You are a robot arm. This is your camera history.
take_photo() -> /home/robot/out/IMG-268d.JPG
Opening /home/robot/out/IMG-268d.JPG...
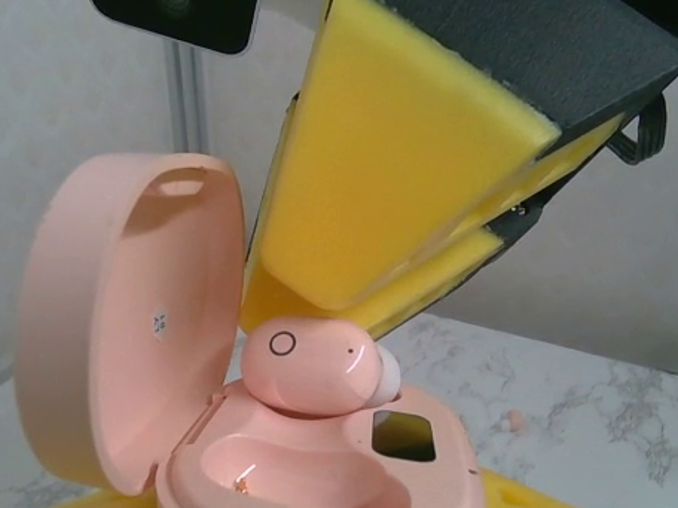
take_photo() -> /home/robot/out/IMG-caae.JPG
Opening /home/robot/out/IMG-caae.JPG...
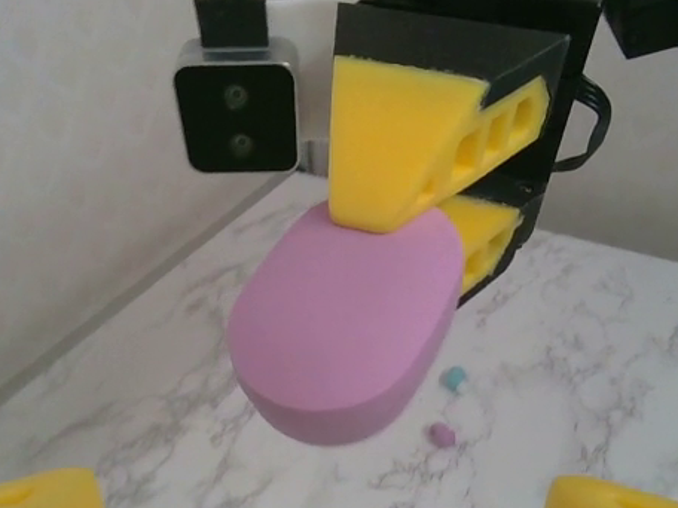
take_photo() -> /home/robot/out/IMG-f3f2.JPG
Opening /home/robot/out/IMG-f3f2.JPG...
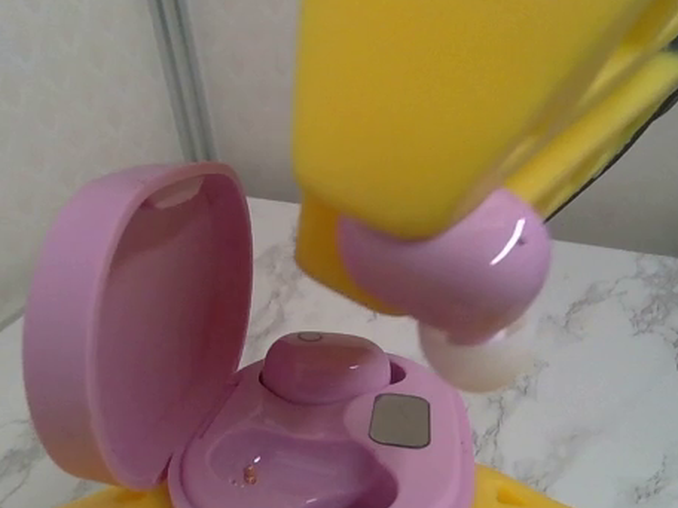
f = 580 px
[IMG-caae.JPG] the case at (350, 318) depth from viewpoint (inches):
4.4
